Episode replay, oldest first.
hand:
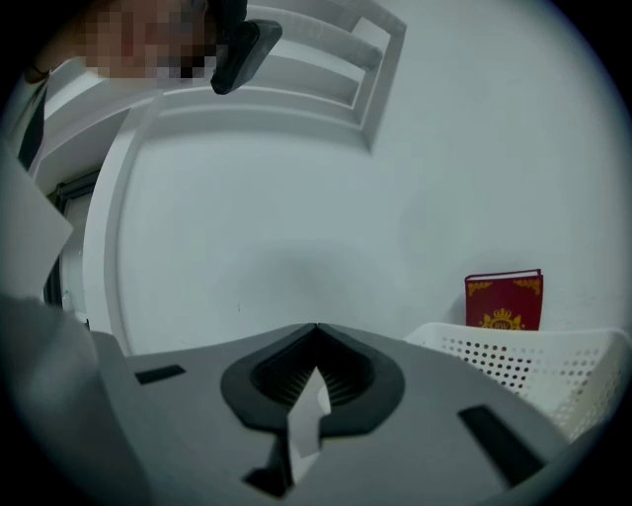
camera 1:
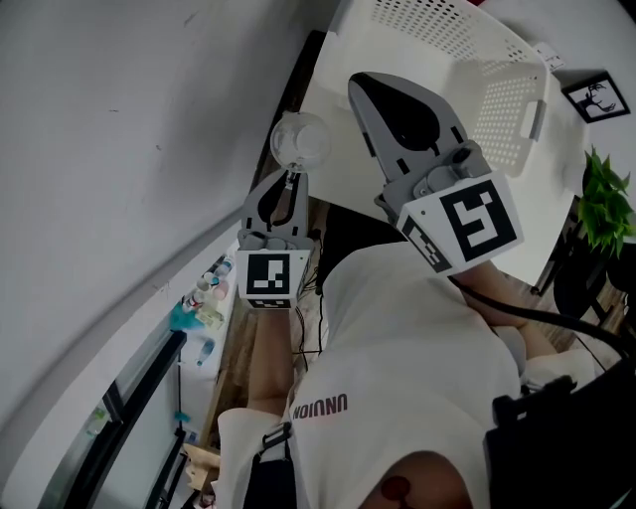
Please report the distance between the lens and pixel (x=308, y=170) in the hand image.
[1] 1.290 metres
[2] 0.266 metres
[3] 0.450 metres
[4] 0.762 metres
[3]

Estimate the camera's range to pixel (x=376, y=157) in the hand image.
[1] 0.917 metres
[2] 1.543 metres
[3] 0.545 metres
[3]

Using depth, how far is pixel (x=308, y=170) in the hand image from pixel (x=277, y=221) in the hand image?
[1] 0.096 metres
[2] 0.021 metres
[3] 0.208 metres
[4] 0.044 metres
[3]

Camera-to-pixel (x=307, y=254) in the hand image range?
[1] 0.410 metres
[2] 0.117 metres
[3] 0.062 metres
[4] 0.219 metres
[1]

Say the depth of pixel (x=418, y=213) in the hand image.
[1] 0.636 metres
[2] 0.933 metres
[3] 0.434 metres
[3]

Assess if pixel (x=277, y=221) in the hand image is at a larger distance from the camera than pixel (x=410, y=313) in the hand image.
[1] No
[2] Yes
[1]

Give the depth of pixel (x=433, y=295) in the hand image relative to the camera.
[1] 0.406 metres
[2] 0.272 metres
[1]

